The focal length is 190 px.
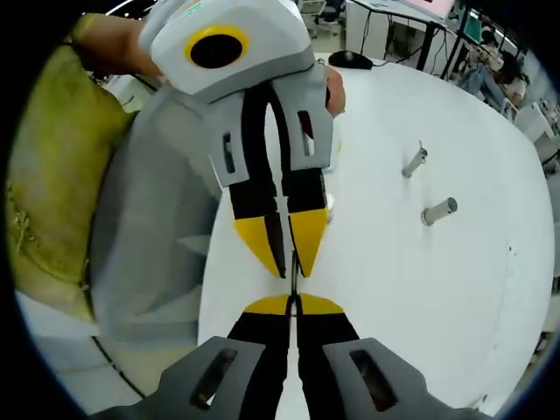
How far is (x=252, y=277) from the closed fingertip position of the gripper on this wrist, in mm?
123

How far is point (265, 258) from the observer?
0.386ft

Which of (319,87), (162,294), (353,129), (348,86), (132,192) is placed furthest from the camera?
(348,86)

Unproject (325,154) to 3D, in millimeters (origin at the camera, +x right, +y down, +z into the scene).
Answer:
(20, -32, 94)

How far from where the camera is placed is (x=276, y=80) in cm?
8.7

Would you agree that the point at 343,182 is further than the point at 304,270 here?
Yes

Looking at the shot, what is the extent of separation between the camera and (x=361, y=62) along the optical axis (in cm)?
30.6

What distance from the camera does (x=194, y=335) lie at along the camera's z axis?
0.228 meters

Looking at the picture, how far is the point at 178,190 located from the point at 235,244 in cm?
12.6

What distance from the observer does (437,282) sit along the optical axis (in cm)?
18.9

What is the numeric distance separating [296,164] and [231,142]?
0.043 metres

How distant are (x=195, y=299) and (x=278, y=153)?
275 millimetres

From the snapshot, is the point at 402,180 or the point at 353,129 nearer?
the point at 402,180

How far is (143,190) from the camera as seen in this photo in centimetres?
19.3

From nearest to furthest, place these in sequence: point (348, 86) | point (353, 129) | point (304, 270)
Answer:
point (304, 270)
point (353, 129)
point (348, 86)

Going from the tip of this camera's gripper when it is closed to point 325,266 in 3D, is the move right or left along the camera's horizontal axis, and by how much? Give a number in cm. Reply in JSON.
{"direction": "right", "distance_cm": 4.3}

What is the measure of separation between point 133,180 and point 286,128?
8.60 inches

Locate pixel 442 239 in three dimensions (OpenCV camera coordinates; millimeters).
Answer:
(229, 38, 203)

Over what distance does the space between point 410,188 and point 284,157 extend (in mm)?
225

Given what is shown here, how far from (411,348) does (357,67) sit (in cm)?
56.3

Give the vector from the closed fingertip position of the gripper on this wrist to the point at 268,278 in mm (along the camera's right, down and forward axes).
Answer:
(-30, 23, 106)

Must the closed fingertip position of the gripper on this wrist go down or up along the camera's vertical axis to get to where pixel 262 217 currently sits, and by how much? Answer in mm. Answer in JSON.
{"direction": "up", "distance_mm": 60}

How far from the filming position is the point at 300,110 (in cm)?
9.1

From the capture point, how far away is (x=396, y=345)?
175 millimetres

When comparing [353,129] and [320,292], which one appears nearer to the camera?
[320,292]

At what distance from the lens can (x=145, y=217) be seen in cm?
19.8

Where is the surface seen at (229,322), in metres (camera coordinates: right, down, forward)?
(-0.082, 0.153, 0.221)
